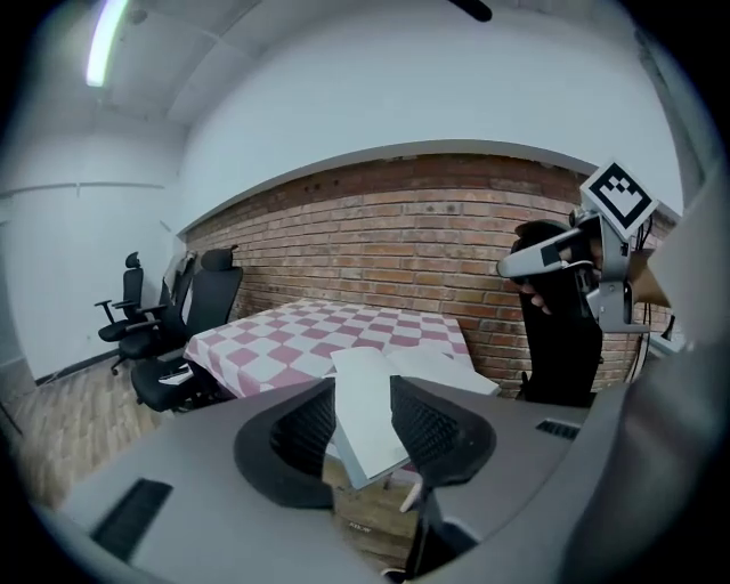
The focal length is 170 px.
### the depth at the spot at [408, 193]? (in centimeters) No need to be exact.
Its depth is about 67 centimeters.

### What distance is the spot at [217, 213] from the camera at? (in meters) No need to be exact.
I'd say 1.22 meters.

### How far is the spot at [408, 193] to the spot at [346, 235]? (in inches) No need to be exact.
Around 14 inches, point to point.

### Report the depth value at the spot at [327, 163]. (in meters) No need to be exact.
The camera is 0.67 meters from the spot at [327, 163].

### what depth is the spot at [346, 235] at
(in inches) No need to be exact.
About 32 inches.

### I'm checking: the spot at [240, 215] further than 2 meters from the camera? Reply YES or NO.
NO

